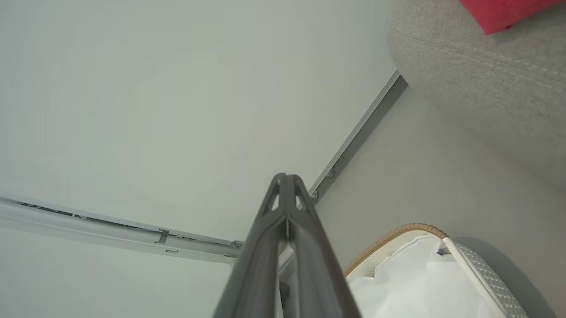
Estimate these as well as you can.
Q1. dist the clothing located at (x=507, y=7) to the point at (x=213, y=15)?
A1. Just about 52.1cm.

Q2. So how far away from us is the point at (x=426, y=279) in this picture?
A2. It's 42.2cm away.

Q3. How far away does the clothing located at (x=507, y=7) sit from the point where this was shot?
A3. Somewhere near 14.2cm.

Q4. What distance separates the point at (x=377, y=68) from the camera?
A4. About 63.2cm from the camera.

